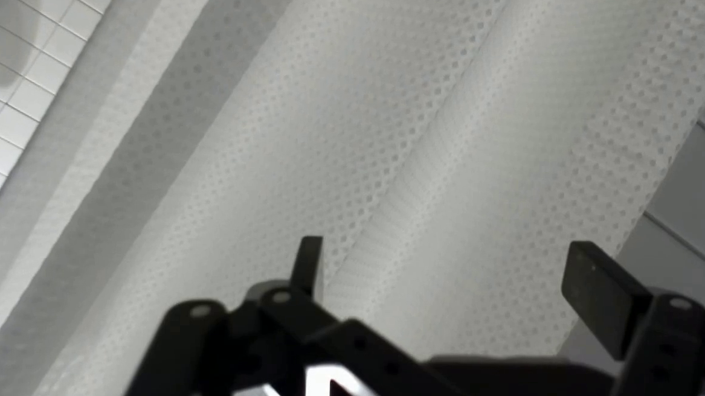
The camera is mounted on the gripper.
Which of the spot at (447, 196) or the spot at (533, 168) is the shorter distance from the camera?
the spot at (533, 168)
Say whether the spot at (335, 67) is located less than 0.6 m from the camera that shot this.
yes
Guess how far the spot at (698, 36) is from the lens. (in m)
0.277 m
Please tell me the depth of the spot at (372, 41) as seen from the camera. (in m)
0.289 m
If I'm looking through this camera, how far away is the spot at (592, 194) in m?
0.281 m
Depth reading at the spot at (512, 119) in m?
0.336 m
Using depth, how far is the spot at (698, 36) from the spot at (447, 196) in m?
0.190 m
